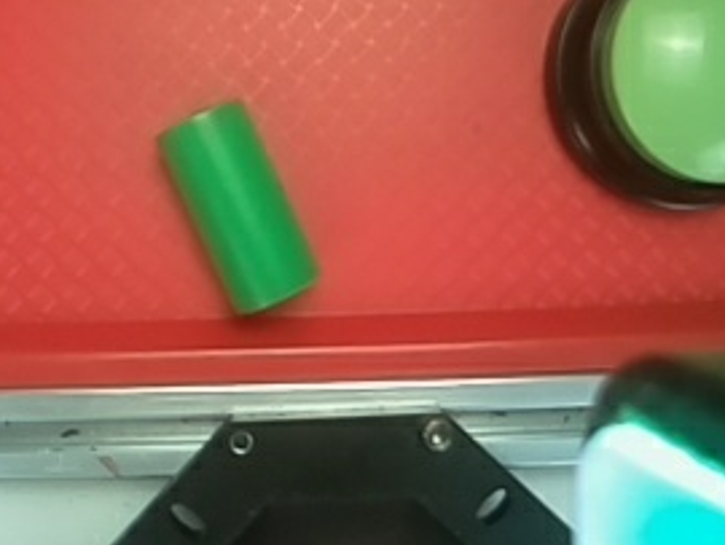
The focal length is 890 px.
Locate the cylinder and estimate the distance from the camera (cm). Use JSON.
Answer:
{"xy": [234, 208], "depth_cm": 26.6}

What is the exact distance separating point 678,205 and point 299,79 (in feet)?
0.424

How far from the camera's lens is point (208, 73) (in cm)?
28.5

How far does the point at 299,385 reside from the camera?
0.286m

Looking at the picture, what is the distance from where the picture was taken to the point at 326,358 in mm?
281

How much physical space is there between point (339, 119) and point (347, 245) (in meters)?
0.042

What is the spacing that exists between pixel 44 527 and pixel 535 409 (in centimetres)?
16.4

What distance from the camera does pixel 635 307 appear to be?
0.308m

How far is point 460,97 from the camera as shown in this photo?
29.7cm

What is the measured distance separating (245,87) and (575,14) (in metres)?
0.111

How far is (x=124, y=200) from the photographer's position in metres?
0.283

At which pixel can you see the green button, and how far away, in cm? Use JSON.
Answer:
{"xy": [712, 71], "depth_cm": 27.4}

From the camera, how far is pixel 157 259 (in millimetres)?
285

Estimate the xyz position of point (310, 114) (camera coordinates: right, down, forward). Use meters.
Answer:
(-0.017, -0.052, 0.290)

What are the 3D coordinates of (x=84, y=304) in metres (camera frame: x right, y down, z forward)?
(-0.090, 0.011, 0.283)

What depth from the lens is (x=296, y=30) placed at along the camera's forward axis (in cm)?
28.8
